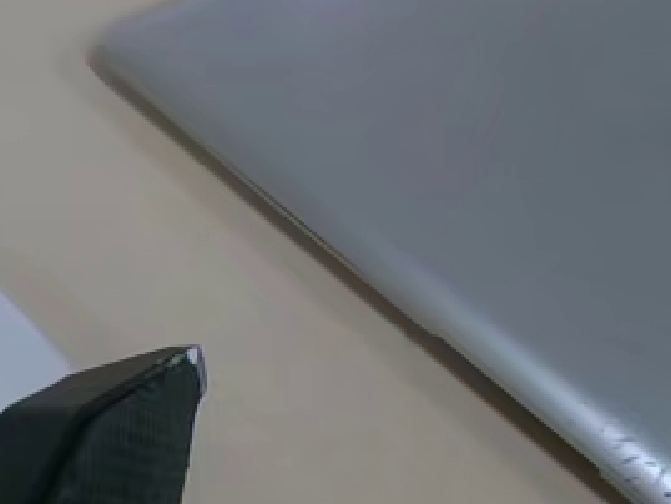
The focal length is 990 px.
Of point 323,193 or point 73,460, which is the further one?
point 323,193

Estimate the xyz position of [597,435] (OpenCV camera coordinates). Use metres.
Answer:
(0.060, 0.042, 0.217)

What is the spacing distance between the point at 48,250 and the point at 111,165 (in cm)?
3.5

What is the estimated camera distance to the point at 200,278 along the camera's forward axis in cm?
24.3

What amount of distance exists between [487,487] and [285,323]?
62 millimetres

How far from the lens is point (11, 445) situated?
75mm

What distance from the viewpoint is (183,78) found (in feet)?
0.951

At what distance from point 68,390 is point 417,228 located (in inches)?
6.78

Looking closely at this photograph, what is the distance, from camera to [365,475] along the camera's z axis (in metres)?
0.210

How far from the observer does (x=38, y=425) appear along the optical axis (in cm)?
7.8

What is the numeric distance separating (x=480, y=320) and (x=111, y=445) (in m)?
0.164

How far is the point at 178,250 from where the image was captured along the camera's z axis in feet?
0.814

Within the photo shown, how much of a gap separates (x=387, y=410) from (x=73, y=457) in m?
0.154

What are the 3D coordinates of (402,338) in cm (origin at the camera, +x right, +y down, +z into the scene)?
(1.7, 2.1, 24.0)

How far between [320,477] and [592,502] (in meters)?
0.061

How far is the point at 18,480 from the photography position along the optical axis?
0.233 ft

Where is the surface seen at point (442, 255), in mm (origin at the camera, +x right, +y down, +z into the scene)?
(27, 1, 247)

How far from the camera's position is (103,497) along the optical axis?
78mm

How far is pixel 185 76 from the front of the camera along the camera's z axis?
0.955 feet
